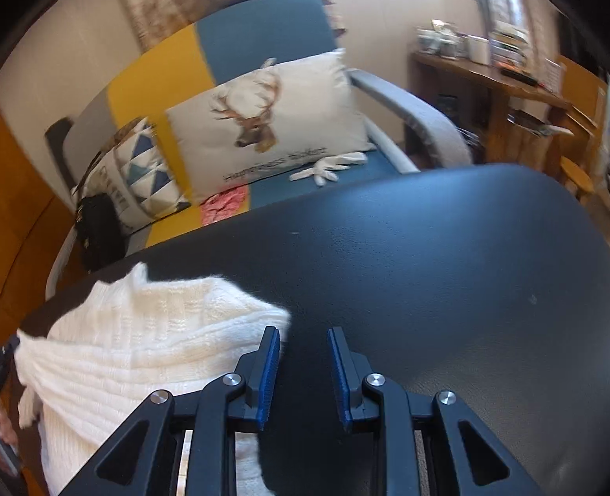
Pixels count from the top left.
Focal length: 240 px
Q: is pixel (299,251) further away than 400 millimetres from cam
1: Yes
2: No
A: 2
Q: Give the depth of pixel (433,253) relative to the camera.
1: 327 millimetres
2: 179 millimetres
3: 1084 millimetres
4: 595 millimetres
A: 2
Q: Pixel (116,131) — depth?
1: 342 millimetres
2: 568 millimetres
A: 2
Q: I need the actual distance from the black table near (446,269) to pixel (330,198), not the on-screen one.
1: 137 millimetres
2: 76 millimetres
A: 1
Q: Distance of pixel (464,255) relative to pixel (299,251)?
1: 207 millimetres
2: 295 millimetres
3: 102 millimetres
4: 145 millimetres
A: 4
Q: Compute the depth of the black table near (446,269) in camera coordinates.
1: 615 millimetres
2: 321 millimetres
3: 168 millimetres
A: 3
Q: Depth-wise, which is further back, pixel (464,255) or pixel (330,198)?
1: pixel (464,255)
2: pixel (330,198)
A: 2
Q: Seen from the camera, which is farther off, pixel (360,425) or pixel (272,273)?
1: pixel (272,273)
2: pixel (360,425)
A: 1
